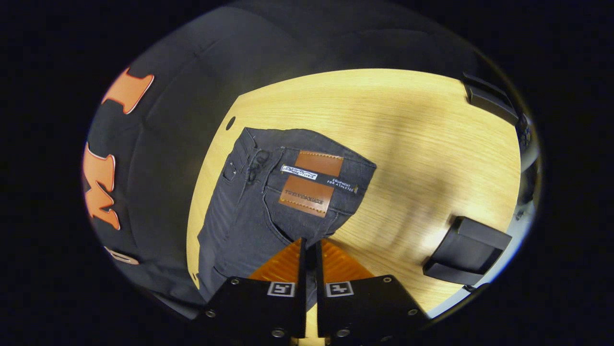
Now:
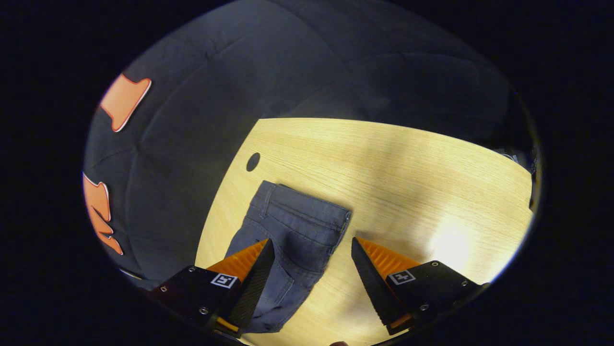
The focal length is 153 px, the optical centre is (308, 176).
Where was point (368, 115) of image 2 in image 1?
hidden
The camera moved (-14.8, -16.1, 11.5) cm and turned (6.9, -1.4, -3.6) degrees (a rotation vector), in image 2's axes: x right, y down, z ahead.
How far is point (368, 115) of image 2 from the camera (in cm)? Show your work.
Match in image 1: hidden, so can't triangulate
Estimated depth ≈ 51.2 cm
